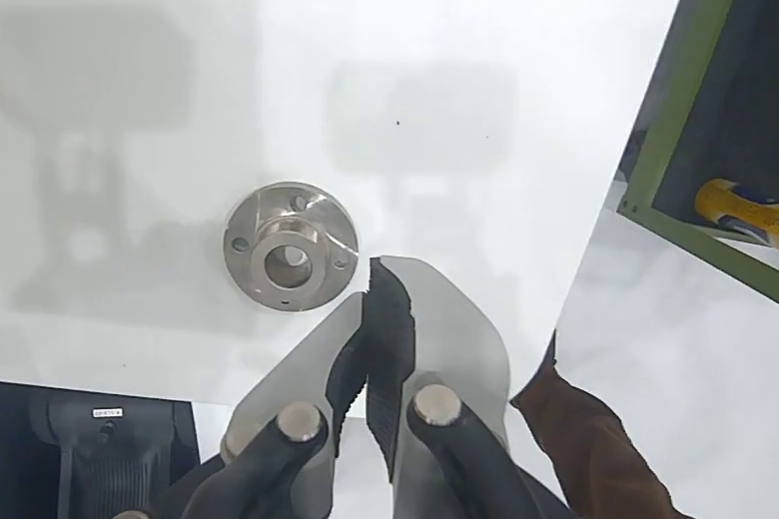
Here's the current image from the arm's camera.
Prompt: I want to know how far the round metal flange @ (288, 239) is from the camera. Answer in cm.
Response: 19 cm from the camera.

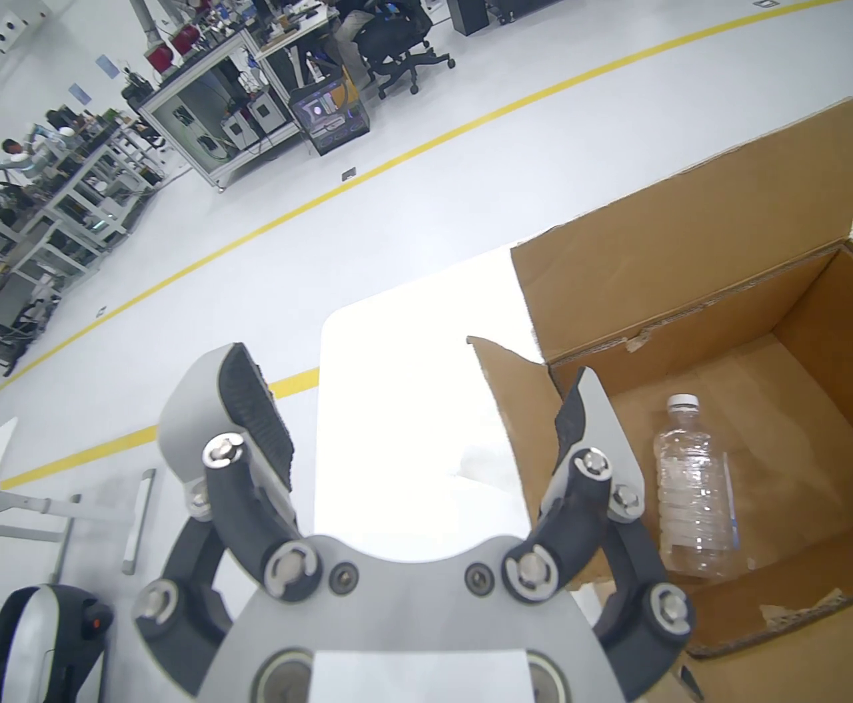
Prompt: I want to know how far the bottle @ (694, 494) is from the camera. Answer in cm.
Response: 31 cm from the camera.

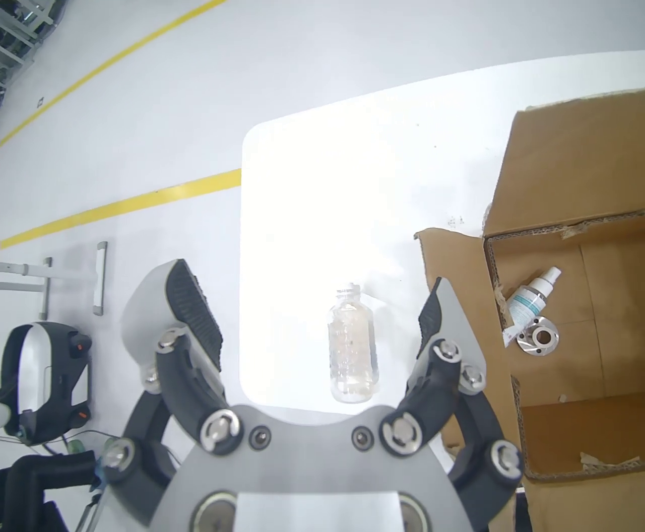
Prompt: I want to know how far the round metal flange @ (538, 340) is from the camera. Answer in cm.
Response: 32 cm from the camera.

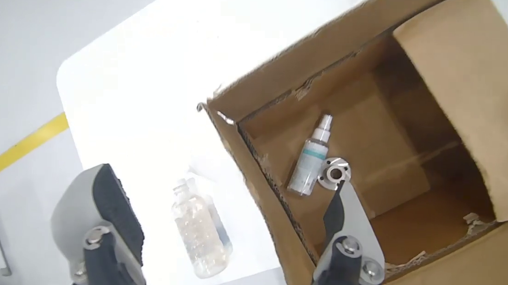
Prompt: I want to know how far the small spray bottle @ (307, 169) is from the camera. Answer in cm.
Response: 36 cm from the camera.

